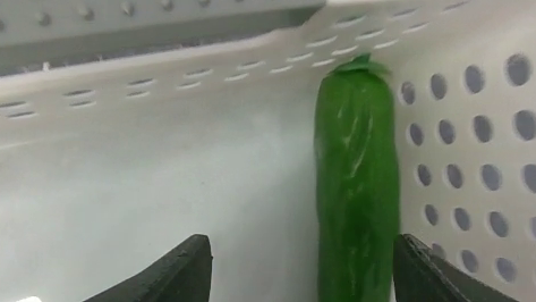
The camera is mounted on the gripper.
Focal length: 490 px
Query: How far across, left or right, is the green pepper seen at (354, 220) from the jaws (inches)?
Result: 0.7 in right
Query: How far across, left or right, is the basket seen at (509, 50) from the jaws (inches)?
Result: 2.1 in right
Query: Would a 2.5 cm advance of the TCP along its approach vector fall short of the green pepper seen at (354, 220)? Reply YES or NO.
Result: NO
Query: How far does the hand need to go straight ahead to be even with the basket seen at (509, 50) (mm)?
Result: 25 mm
